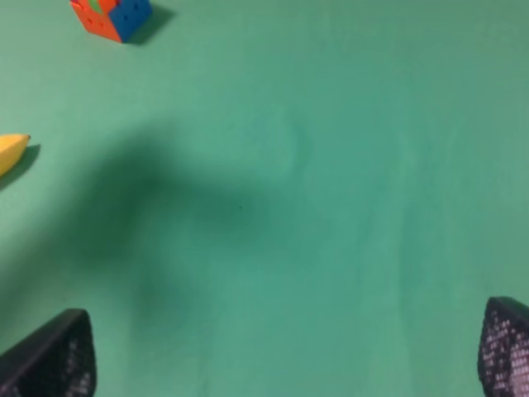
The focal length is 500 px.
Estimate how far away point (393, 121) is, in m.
0.407
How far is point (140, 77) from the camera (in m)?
0.501
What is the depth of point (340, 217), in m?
0.369
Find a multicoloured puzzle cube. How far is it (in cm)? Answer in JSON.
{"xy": [112, 20], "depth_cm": 51.2}
